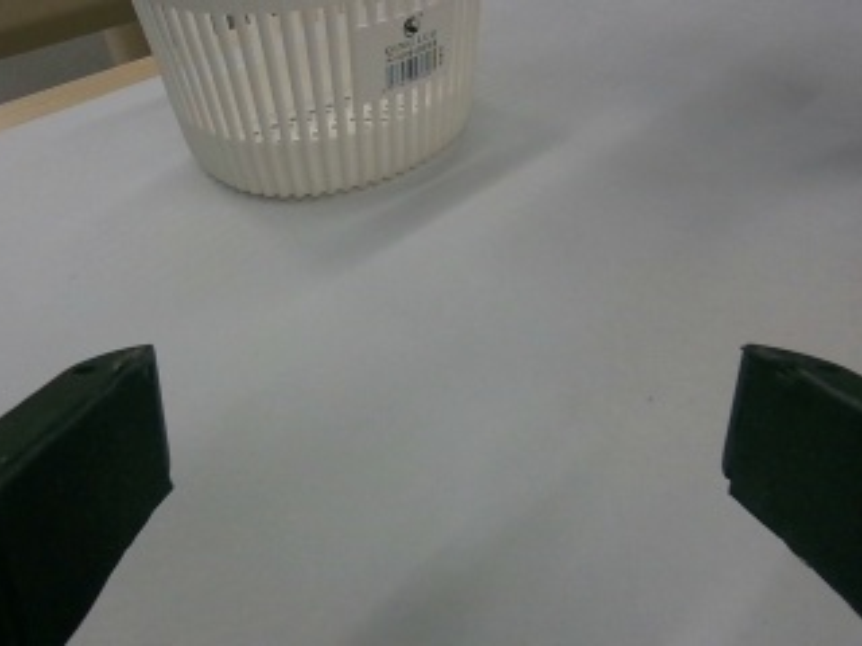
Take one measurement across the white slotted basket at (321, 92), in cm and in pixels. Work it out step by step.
Actual span ≈ 13.6 cm
Opposite edges: (171, 98), (470, 98)
Apparent span = 470 - 171 = 299 px
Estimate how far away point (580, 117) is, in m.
0.321
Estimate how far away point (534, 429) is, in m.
0.179
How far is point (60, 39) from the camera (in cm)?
143.3
